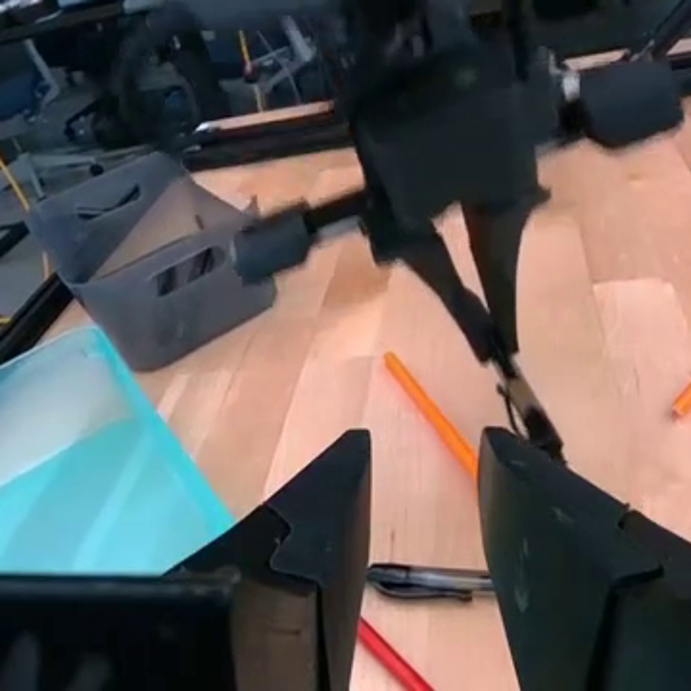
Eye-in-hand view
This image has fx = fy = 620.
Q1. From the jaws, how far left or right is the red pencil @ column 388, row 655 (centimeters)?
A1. 0.3 cm to the left

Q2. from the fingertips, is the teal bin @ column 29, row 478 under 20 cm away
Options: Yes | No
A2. No

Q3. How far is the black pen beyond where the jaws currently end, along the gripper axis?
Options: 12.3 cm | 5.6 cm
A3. 12.3 cm

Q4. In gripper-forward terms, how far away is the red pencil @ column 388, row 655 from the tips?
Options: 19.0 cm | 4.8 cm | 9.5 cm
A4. 9.5 cm

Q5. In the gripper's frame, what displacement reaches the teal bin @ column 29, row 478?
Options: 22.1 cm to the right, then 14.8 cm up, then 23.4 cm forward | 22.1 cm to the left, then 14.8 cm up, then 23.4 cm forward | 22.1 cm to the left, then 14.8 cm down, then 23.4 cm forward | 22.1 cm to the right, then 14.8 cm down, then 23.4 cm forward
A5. 22.1 cm to the left, then 14.8 cm down, then 23.4 cm forward

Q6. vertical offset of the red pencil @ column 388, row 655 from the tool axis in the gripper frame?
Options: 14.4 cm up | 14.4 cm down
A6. 14.4 cm down

